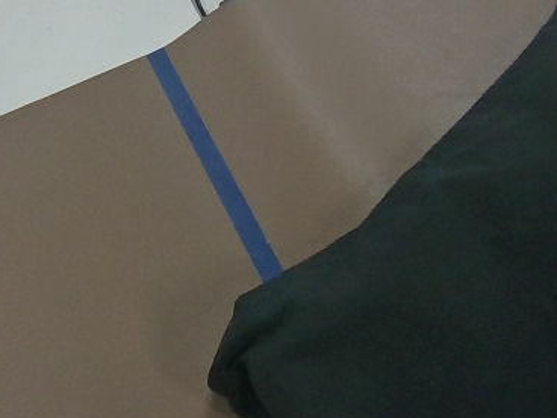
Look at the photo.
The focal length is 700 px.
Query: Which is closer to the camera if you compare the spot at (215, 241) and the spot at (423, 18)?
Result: spot at (215, 241)
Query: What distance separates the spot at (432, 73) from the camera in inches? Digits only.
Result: 13.5
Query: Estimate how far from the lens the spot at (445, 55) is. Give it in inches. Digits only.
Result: 13.7
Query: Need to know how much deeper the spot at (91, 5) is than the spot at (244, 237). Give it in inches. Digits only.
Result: 8.4
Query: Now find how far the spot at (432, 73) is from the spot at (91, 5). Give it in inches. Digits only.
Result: 11.6
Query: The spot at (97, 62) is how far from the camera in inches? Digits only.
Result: 19.4
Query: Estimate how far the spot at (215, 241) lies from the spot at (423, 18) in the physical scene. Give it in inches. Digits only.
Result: 6.2
